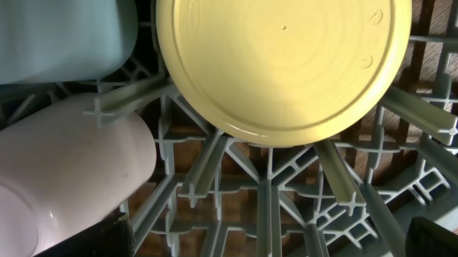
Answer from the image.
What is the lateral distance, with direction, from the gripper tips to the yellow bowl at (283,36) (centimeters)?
right by 0.6cm
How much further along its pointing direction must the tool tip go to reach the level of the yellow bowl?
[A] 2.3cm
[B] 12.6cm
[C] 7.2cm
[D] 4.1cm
D
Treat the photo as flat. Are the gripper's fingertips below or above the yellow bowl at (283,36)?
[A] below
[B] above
A
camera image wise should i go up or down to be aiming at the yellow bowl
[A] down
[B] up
B
